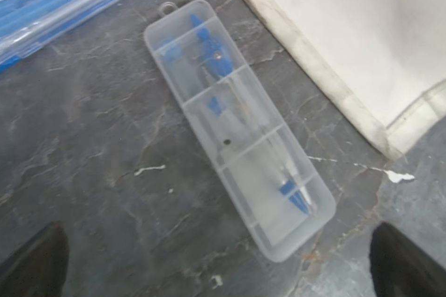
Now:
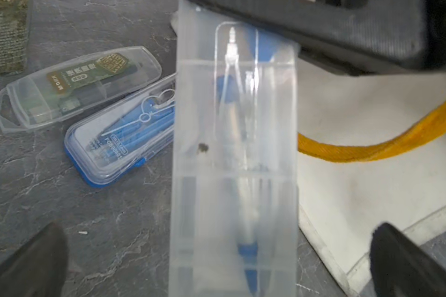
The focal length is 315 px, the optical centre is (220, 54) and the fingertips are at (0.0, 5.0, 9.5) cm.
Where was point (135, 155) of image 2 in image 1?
[9, 44]
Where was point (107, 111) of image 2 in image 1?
out of view
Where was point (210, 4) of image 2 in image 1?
out of view
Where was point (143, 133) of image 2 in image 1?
[19, 13]
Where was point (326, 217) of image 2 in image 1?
[353, 51]
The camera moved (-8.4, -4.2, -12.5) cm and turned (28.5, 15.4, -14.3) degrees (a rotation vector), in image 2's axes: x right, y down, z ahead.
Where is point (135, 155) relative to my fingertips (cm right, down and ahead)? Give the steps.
In image 1: (9, 44)
Lens distortion: small
With the camera's turn undone = (9, 44) rotated by (-28.5, -15.4, 14.3) degrees = (-181, 143)
Shift in x = -181 − 135 = -316 px
Pixels from centre = -181 − 220 = -401 px
Depth = (focal length × move right − pixels from centre × move ahead) / shift = (315 × (-8.4) − (-401) × (-12.5)) / (-316) = (-2646 − 5012.5) / (-316) = -7658.5 / (-316) = 24.2 cm
Right of the camera ≈ -6.5 cm
Down from the camera ≈ 7.3 cm
Offset = (right, down, depth) − fingertips = (-6.5, 7.3, 24.2) − (0.0, 5.0, 9.5) = (-6.5, 2.3, 14.7) cm
Would closing now pinch that exact spot? no
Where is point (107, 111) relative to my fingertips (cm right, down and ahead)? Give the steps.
In image 1: out of view, so can't triangulate
Depth ≈ 25.9 cm
Right of the camera ≈ -9.3 cm
Down from the camera ≈ 4.4 cm
Offset = (right, down, depth) − fingertips = (-9.3, 4.4, 25.9) − (0.0, 5.0, 9.5) = (-9.3, -0.6, 16.4) cm
Would closing now pinch that exact spot? no
